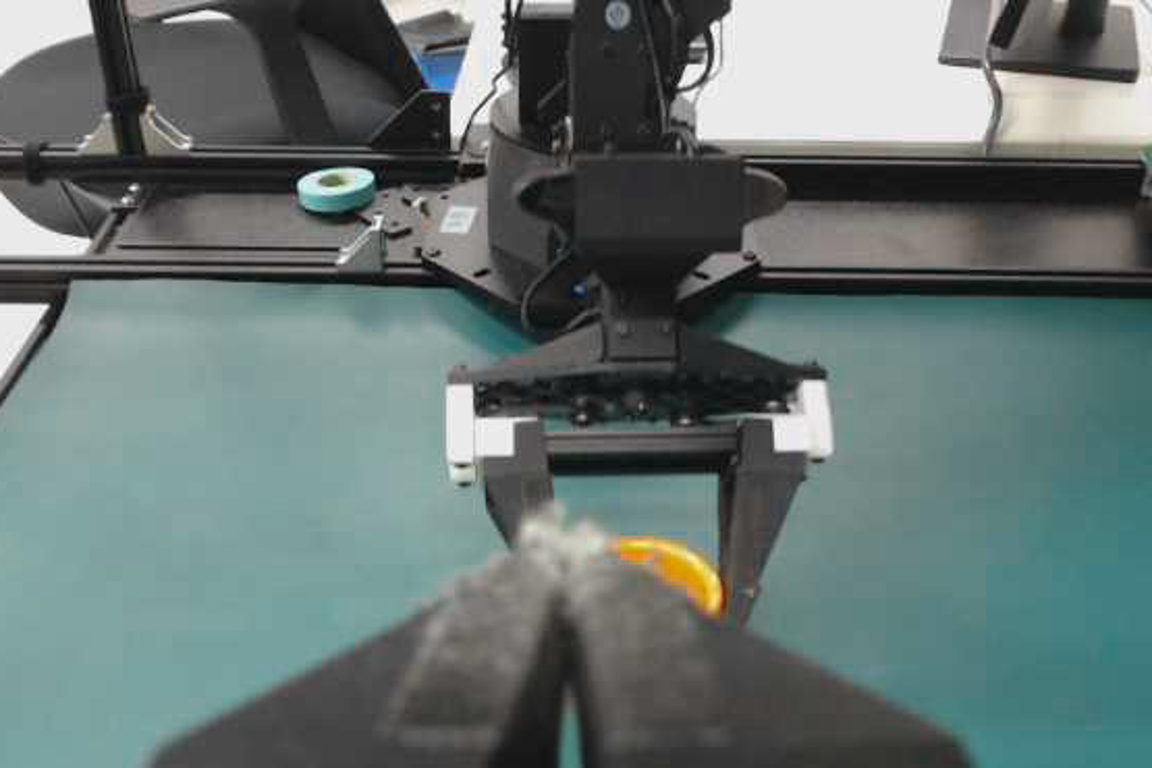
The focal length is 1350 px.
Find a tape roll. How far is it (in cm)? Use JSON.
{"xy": [337, 187], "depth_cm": 95.5}
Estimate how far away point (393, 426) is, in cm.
71.5
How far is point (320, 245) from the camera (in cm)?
89.8
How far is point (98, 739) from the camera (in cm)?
52.0
